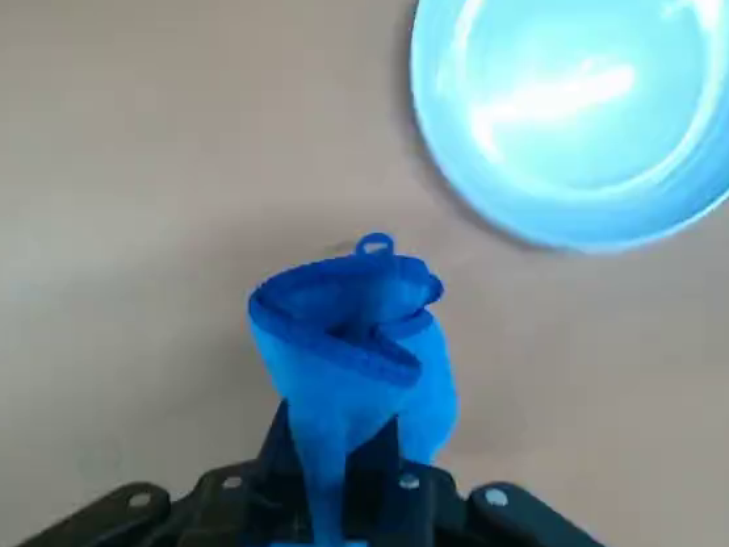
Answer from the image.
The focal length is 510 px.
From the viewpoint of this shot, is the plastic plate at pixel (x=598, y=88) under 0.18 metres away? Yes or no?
no
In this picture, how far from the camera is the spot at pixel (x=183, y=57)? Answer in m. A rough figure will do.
0.28 metres
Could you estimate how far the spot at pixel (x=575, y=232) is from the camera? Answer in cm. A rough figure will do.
28 centimetres
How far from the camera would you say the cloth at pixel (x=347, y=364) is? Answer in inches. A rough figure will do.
5 inches
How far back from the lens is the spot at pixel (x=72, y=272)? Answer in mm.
305 millimetres
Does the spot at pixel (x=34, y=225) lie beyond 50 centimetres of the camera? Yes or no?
no
